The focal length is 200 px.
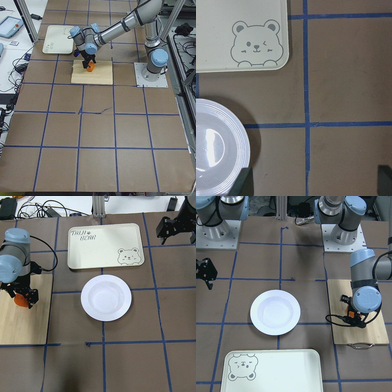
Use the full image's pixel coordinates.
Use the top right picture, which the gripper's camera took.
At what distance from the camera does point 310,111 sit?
0.452m

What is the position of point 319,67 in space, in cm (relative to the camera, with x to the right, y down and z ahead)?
(5.6, -6.7, 44.9)

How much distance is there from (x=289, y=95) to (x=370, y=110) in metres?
0.181

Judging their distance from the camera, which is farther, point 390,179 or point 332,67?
point 332,67

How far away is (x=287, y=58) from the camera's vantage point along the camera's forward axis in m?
0.447

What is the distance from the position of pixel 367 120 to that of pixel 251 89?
265mm

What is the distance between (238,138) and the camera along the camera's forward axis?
43.1 centimetres

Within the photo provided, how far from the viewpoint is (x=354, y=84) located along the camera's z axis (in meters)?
0.448

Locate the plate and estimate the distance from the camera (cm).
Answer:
(199,149), 45.6 cm

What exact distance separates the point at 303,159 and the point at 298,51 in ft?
0.784

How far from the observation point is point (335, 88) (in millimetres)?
449

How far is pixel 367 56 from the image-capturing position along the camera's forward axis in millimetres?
445

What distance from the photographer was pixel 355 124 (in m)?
0.450

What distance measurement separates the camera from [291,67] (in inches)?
17.75

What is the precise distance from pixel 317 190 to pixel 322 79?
24.8 centimetres

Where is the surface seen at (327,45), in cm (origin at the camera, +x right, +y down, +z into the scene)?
(7.4, -11.6, 44.8)

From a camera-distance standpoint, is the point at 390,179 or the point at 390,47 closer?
the point at 390,179
